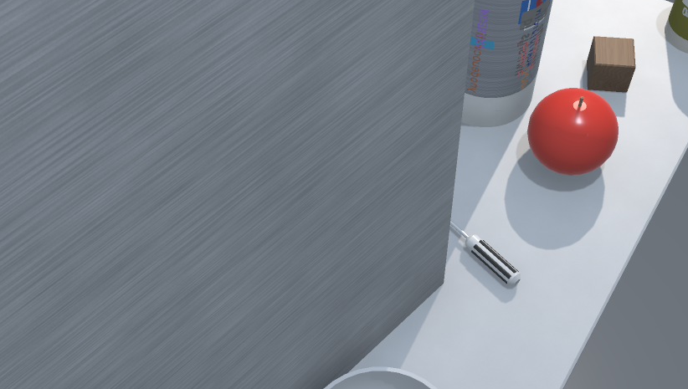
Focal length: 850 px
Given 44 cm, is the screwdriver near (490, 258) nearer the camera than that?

no

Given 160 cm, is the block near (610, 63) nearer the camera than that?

yes

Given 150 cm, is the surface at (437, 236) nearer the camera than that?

yes

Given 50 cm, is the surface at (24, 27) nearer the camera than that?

yes

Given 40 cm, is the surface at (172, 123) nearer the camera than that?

yes

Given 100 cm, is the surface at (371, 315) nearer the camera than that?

yes

